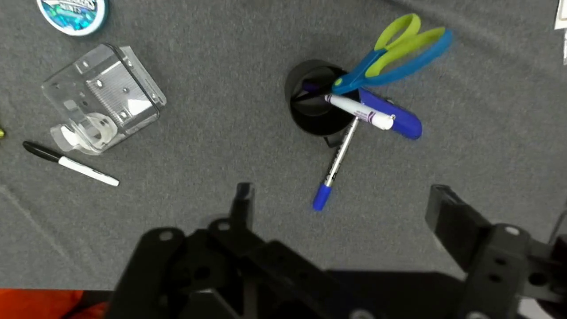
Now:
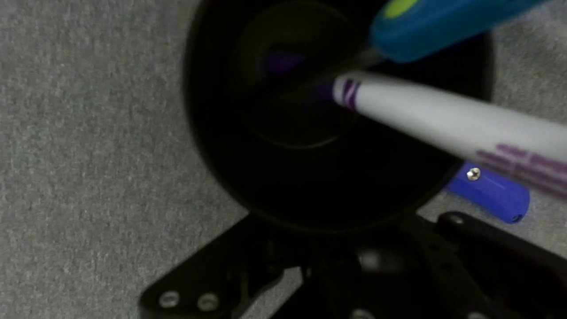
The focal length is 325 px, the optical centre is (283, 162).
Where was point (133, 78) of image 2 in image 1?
[254, 86]
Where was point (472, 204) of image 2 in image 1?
[399, 132]
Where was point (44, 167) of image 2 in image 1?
[218, 124]
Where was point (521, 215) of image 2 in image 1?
[419, 135]
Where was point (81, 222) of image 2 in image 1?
[231, 147]
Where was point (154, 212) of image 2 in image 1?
[260, 141]
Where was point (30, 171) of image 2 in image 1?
[213, 126]
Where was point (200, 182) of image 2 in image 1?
[279, 127]
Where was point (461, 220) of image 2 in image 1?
on the gripper
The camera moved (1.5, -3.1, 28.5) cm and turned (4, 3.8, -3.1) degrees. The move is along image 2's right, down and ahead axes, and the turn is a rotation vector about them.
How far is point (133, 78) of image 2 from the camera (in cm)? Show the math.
In image 1: (254, 86)
Lens distortion: small
Without the rotation = (254, 86) rotated by (-4, -3.8, 3.1) degrees = (236, 107)
Disparity in x = 236 - 133 = 103 px
Pixels from centre = 236 - 283 = -47 px
Depth = (focal length * move right - pixels from centre * move ahead) / disparity = (325 * 1.5 - (-47) * 28.5) / 103 = (487.5 - (-1339.5)) / 103 = 1827 / 103 = 17.7 cm
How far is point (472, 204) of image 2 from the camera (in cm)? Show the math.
In image 1: (399, 132)
Lens distortion: small
Without the rotation = (399, 132) rotated by (-4, -3.8, 3.1) degrees = (376, 161)
Disparity in x = 376 - 472 = -96 px
Pixels from centre = 376 - 283 = 93 px
Depth = (focal length * move right - pixels from centre * move ahead) / disparity = (325 * 1.5 - 93 * 28.5) / (-96) = (487.5 - 2650.5) / (-96) = -2163 / (-96) = 22.5 cm
